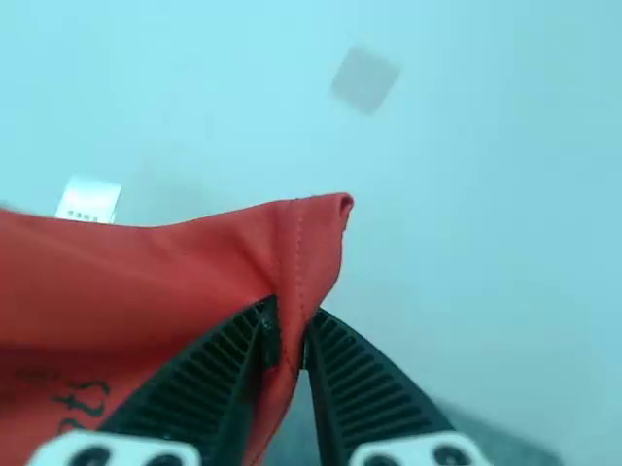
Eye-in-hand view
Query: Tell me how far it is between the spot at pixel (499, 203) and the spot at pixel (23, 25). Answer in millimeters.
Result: about 442 mm
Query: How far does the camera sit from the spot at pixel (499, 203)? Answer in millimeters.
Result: about 403 mm
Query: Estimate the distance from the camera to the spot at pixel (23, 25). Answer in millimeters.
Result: about 368 mm
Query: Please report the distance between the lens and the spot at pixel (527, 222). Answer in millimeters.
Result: about 404 mm
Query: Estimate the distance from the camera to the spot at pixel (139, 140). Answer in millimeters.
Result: about 367 mm
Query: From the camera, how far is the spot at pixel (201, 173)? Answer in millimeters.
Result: about 370 mm
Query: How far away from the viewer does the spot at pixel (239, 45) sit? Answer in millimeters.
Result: about 385 mm
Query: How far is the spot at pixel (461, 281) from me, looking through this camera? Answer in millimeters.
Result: about 395 mm
